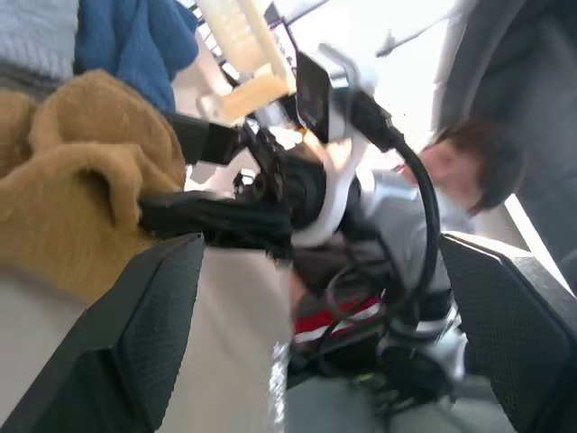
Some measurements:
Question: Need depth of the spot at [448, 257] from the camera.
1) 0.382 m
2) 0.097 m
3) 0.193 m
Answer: 2) 0.097 m

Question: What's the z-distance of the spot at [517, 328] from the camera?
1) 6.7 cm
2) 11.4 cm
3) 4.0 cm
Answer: 1) 6.7 cm

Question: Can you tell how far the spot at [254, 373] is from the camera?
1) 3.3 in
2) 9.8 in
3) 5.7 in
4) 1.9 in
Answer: 2) 9.8 in

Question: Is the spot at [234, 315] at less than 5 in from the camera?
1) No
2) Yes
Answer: 1) No

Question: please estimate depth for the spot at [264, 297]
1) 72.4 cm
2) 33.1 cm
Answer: 2) 33.1 cm

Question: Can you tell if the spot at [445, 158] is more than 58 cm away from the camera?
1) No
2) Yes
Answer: 2) Yes

